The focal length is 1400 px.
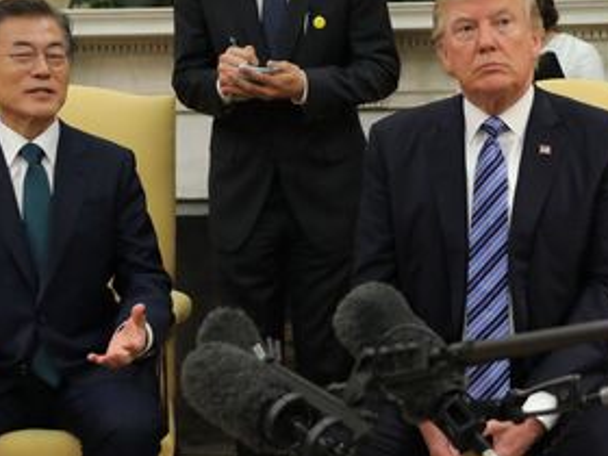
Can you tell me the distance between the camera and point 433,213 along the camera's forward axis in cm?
287

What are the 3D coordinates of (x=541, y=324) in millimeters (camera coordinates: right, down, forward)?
(473, 192, 2787)

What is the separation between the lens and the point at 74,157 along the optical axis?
3.20m

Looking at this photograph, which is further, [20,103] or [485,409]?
[20,103]

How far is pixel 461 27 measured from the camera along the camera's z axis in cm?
280

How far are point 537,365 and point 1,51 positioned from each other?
4.46 feet

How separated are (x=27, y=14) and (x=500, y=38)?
3.51 ft

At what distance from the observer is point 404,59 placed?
516 centimetres

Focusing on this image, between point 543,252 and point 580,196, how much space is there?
14 cm

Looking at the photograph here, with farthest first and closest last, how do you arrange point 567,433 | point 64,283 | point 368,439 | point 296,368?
point 296,368 > point 64,283 > point 567,433 > point 368,439

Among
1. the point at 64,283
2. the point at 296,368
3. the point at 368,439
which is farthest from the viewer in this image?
the point at 296,368

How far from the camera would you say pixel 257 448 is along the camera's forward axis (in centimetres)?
103

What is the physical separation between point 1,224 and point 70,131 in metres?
0.29

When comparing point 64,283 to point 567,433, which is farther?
point 64,283

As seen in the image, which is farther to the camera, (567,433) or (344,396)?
(567,433)

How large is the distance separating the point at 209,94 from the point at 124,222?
44cm

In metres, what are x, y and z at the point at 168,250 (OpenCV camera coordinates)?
(-0.34, 0.06, 3.57)

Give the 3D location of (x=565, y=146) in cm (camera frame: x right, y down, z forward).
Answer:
(53, -17, 286)

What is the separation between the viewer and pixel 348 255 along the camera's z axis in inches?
138

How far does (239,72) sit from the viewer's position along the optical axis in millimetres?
3319

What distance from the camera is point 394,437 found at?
2.70 meters

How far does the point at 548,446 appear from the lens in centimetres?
263

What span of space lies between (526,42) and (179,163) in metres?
2.55
